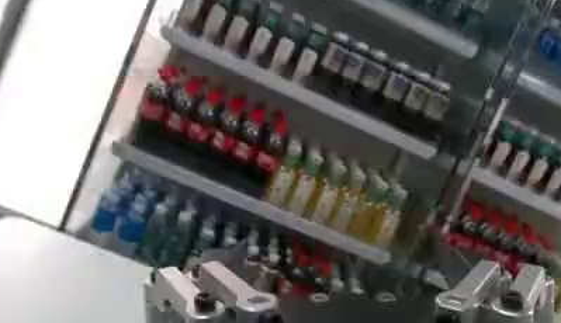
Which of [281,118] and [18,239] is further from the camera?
[281,118]

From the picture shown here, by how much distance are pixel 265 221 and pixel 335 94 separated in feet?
1.635

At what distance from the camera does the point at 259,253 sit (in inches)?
56.31

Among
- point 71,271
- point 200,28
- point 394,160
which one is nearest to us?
point 71,271

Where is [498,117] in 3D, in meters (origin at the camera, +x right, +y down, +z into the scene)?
(0.616, -0.125, 1.261)

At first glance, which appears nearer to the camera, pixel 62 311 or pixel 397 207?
pixel 62 311

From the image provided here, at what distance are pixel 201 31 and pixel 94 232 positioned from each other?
2.159 feet

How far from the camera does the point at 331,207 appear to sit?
4.662ft

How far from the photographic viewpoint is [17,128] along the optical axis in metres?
1.956

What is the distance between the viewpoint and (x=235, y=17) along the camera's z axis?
4.418 ft

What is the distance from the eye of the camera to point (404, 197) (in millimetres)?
1431

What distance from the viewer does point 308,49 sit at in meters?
1.371

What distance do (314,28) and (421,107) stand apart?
1.356ft

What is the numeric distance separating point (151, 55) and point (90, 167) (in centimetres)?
55.0

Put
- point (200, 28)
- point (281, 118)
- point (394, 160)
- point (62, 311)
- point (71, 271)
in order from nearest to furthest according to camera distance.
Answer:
1. point (62, 311)
2. point (71, 271)
3. point (200, 28)
4. point (281, 118)
5. point (394, 160)

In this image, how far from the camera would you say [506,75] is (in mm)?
1252

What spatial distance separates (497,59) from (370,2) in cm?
41.6

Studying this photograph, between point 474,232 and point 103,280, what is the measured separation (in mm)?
1232

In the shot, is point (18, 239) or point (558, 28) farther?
point (558, 28)

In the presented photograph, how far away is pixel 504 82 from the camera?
4.106 feet

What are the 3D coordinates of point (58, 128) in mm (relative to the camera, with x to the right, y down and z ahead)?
(-902, -138, 1957)

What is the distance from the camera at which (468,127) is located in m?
1.294

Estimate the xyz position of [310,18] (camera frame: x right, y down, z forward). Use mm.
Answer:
(108, -512, 1637)
